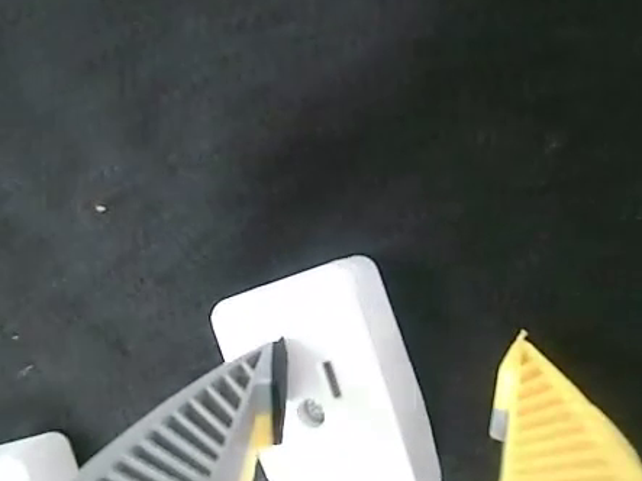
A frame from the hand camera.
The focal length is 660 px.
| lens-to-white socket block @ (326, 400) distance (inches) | 4.5 |
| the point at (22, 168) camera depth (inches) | 5.7 |
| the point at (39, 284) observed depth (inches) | 5.8 |
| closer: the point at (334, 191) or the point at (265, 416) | point at (265, 416) |
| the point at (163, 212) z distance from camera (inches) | 5.5 |
